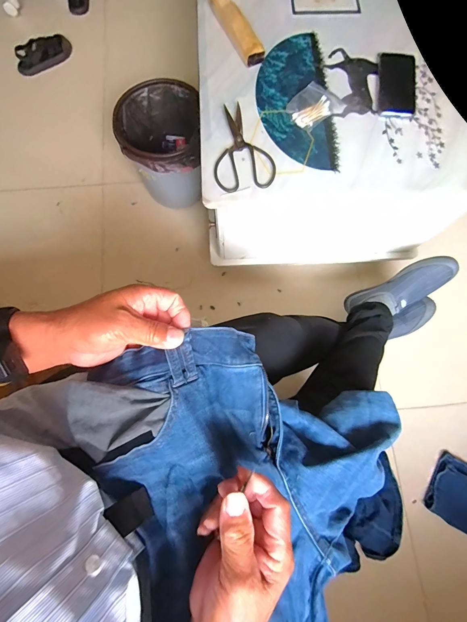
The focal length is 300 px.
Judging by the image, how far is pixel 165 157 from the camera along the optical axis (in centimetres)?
74.4

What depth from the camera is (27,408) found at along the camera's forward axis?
371 mm

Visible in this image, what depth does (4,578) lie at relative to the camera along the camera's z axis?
0.651 ft

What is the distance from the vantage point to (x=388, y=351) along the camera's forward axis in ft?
3.730

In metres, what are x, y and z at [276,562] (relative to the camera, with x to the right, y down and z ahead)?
(0.037, 0.218, 0.262)

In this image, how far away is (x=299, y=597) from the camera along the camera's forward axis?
351mm

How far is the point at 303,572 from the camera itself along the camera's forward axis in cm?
35.7

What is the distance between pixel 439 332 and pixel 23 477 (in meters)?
1.262

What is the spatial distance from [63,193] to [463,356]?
1467mm

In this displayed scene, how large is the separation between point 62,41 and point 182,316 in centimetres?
142.1

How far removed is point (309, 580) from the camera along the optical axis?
0.355 metres

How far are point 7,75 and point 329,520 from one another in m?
1.682

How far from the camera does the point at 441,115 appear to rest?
0.639 m

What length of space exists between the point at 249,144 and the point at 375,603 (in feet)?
4.066

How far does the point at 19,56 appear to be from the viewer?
3.672 feet

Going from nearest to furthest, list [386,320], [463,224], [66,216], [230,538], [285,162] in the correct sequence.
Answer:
1. [230,538]
2. [285,162]
3. [386,320]
4. [66,216]
5. [463,224]

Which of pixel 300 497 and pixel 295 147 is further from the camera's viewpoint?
pixel 295 147

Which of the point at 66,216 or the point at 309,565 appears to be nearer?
the point at 309,565

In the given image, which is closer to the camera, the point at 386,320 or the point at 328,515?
the point at 328,515

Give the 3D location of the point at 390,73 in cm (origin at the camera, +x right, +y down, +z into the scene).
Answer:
(34.0, -51.5, 65.7)

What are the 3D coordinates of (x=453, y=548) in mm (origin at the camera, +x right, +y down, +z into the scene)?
(815, 881, 1123)

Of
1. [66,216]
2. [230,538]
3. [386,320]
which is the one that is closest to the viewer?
[230,538]

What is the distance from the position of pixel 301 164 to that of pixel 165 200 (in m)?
0.534
